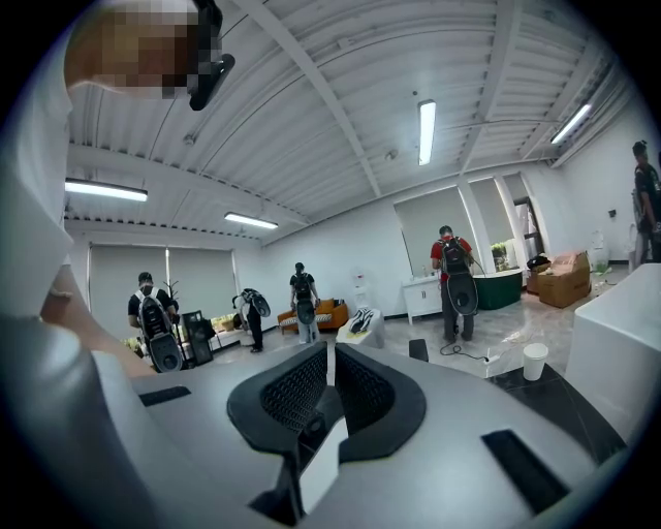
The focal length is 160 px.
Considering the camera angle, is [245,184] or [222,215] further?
[222,215]

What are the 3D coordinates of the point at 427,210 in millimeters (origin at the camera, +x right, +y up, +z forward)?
(1994, 1170, 2902)

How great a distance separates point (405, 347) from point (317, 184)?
2.942 meters

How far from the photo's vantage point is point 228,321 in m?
3.230

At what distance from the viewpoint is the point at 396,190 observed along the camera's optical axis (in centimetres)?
290.2

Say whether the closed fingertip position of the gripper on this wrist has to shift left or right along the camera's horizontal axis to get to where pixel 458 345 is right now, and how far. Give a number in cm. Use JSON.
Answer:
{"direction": "right", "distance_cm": 154.8}

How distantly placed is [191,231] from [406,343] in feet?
15.400

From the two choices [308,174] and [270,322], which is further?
[270,322]

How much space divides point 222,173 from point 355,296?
315.4 cm

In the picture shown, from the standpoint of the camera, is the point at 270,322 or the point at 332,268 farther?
the point at 270,322

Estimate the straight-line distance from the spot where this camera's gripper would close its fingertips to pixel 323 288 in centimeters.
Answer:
369.6

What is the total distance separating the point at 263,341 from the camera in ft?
10.510

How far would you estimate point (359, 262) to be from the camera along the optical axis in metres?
3.419

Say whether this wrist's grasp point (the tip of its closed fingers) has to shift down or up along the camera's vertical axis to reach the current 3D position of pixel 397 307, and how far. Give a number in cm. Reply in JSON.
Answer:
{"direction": "down", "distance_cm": 82.5}

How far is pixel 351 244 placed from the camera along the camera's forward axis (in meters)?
3.494

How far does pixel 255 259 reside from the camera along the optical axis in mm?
4267

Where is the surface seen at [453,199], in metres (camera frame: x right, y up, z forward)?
(2.571, 1.393, 2.673)

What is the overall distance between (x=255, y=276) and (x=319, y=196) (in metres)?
2.822

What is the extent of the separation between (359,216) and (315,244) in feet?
4.192

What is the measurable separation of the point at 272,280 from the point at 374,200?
11.425 feet

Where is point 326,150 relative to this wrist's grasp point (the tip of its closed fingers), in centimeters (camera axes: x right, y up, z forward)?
(-7.1, 161.0, 171.8)

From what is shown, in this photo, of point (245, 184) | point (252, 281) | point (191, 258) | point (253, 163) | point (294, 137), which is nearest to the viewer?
point (294, 137)

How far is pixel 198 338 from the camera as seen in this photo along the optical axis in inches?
86.80

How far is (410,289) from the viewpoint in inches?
102.85

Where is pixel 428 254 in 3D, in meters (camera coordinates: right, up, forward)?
(1.955, 0.223, 2.902)

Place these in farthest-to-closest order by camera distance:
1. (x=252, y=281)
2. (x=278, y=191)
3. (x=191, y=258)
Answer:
(x=252, y=281) > (x=191, y=258) > (x=278, y=191)

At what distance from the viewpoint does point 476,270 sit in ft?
8.368
